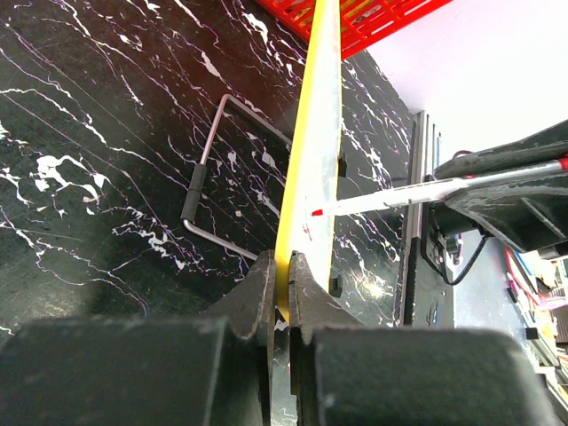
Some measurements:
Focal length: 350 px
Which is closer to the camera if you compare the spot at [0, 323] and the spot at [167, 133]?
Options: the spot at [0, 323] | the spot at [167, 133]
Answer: the spot at [0, 323]
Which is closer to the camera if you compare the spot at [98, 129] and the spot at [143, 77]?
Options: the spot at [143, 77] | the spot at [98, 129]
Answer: the spot at [98, 129]
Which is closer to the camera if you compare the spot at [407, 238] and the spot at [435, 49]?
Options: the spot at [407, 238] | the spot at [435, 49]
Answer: the spot at [407, 238]
